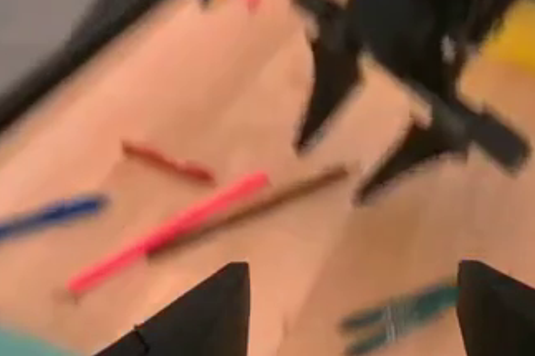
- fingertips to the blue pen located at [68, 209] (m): 0.34
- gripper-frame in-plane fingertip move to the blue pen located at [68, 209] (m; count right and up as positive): (-0.19, -0.09)
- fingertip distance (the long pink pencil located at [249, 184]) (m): 0.30
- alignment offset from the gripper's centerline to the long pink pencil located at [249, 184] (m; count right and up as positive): (-0.05, -0.08)
